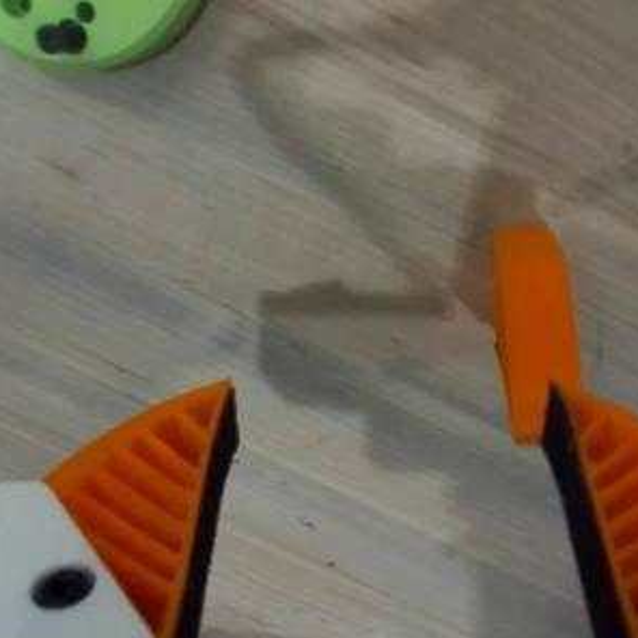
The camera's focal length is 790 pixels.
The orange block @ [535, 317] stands 0.090 metres high.
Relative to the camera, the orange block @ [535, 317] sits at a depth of 0.228 metres.
